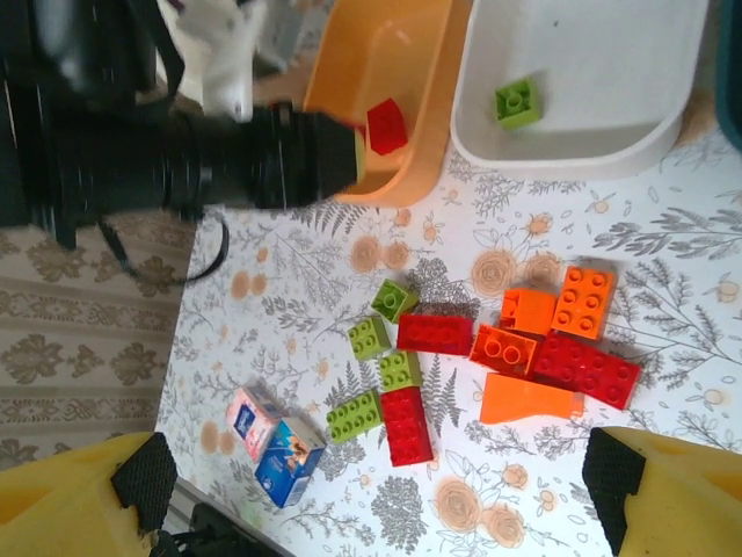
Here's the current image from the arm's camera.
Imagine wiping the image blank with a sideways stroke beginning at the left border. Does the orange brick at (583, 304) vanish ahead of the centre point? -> No
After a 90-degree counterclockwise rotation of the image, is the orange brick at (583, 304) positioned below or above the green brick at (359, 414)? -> Above
